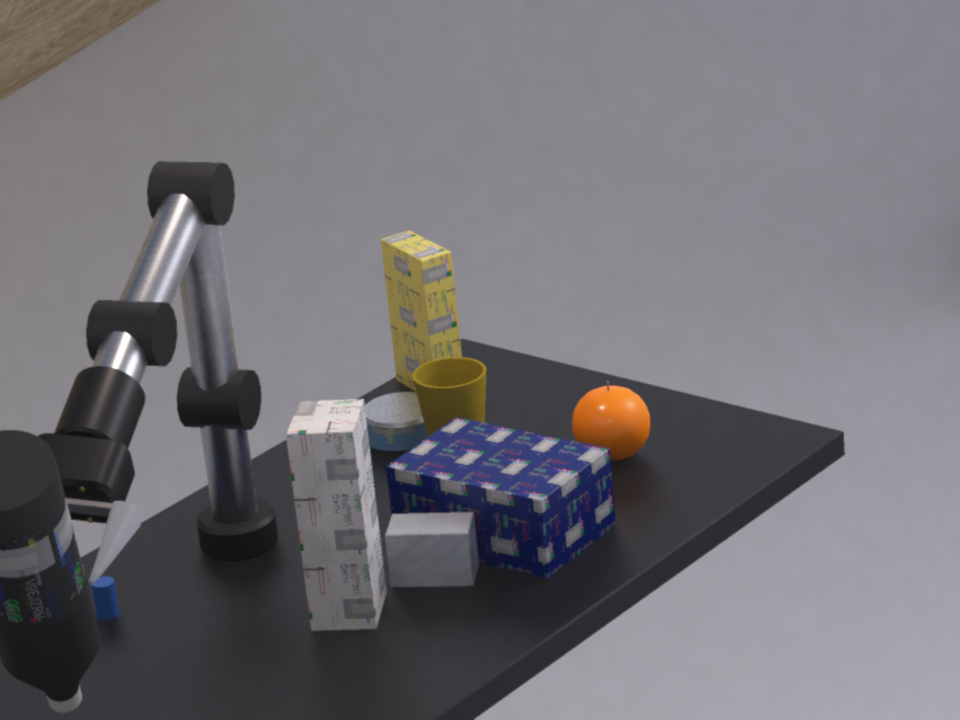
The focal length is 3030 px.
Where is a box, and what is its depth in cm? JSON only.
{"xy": [419, 303], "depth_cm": 325.1}
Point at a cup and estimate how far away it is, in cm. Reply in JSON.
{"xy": [450, 391], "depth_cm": 309.3}
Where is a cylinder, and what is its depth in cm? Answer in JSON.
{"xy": [105, 598], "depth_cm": 289.6}
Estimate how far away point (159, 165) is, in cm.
286.5
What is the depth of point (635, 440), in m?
3.088
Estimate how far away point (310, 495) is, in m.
2.787
